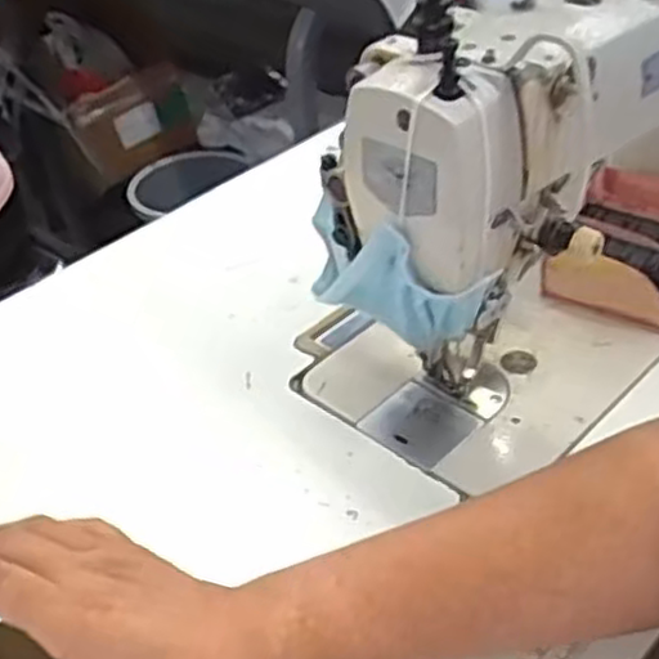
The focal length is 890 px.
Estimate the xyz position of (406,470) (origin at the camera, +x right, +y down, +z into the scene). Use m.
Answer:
(0.047, 0.086, 0.534)

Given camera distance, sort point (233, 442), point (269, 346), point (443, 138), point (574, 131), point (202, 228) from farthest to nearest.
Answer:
1. point (202, 228)
2. point (269, 346)
3. point (233, 442)
4. point (574, 131)
5. point (443, 138)

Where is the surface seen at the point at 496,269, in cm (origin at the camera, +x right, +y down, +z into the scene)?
(9.1, -3.2, 48.1)

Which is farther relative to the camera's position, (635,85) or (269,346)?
(269,346)

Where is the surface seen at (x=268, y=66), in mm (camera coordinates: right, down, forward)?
(-145, -637, 2224)

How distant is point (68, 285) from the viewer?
0.729m

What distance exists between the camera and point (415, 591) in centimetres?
38.5

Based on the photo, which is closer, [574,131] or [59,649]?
[59,649]

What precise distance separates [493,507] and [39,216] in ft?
6.360

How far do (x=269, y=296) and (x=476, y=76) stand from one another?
0.302 m

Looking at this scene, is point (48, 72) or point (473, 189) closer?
point (473, 189)

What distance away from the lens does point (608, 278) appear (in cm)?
61.0

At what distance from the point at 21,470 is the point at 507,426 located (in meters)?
0.316

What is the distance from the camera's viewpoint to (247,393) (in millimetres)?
609

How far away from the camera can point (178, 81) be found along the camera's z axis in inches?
83.37

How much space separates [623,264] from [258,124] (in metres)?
1.601

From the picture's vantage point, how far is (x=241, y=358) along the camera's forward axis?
0.635 m

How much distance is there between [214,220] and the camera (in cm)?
78.9

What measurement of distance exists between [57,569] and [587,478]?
0.237 meters

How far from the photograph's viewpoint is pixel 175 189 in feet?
6.548

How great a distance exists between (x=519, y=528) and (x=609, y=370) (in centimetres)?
22.9

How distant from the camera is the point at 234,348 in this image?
646mm

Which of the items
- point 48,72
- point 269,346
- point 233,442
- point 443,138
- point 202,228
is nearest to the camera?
point 443,138
